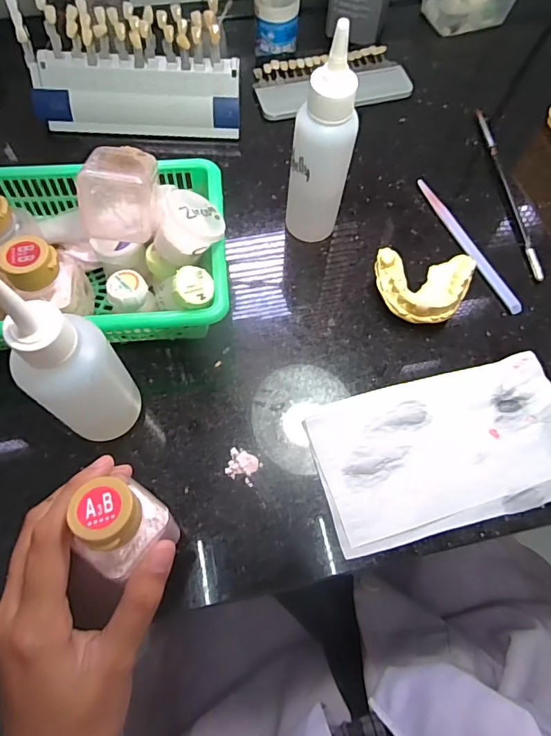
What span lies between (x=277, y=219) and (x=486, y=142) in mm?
209

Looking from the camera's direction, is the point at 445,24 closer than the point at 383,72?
No

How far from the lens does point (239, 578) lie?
271mm

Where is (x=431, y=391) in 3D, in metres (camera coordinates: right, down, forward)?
(0.108, 0.016, 0.321)

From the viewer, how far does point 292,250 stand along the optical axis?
36.8 cm

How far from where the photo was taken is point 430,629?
41.7cm

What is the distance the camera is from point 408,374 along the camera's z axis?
0.329 m

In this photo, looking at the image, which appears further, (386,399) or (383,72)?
(383,72)

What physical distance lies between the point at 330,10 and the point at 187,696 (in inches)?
27.38

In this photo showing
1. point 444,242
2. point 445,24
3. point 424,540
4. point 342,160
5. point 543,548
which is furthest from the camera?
point 543,548

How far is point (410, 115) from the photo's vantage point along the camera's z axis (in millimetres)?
437

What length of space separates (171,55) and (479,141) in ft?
0.920

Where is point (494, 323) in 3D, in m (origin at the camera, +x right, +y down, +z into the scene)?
(0.164, -0.033, 0.348)

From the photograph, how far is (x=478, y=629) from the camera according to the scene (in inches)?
16.53

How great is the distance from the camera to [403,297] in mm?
328

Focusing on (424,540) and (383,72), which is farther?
(383,72)

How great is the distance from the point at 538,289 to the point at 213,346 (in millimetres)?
254

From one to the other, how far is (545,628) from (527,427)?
0.207 m

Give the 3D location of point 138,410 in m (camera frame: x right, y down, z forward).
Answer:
(-0.089, 0.028, 0.302)

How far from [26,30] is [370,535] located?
46.6 centimetres

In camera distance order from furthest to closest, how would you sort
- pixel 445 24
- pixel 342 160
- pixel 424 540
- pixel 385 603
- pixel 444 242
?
pixel 445 24 → pixel 385 603 → pixel 444 242 → pixel 342 160 → pixel 424 540

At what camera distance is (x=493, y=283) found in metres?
0.359

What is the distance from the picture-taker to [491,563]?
0.466 meters
